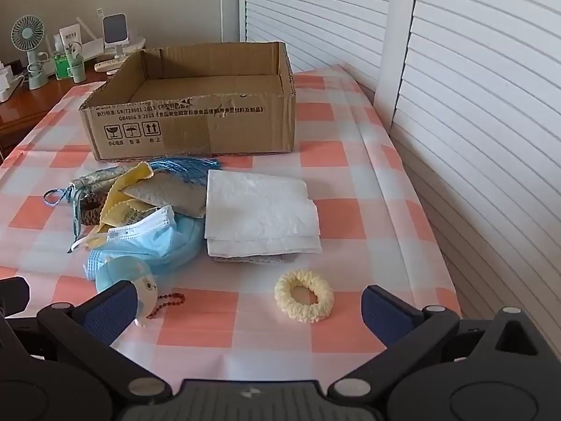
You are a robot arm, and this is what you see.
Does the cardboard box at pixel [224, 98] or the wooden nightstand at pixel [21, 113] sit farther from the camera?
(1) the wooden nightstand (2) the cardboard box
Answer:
(1) the wooden nightstand
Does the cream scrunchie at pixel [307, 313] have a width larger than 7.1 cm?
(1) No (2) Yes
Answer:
(1) No
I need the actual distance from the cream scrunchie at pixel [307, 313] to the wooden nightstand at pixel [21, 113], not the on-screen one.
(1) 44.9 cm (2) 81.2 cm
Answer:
(2) 81.2 cm
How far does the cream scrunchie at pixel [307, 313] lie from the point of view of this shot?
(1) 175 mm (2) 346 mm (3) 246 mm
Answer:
(3) 246 mm
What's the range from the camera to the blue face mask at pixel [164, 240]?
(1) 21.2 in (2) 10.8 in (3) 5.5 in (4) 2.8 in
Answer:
(2) 10.8 in
